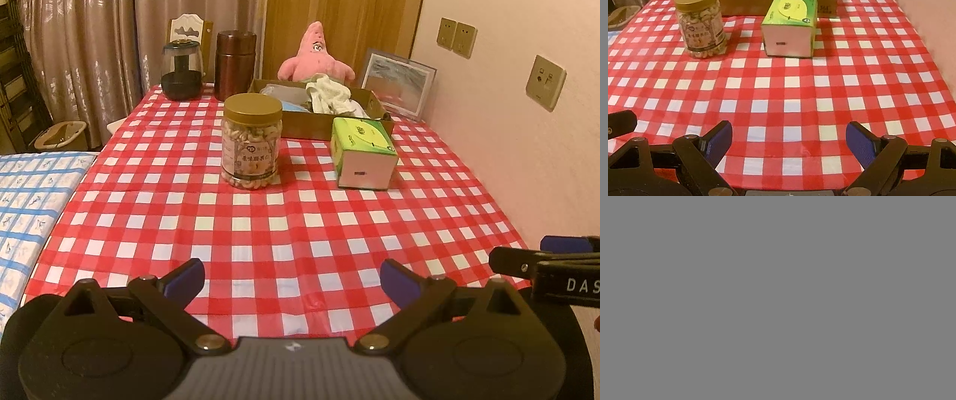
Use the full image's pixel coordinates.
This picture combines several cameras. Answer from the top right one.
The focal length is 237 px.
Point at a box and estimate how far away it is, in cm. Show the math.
Location: (777, 5)
Opposite edges: (761, 24), (815, 27)
Apparent size = sqrt((815 - 761)^2 + (27 - 24)^2) = 54 px
Real size: about 10.0 cm
Depth = focal length * real size / apparent size = 237 * 10.0 / 54 = 43.9 cm
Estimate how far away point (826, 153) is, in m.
0.318
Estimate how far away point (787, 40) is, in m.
0.450
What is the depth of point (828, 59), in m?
0.469
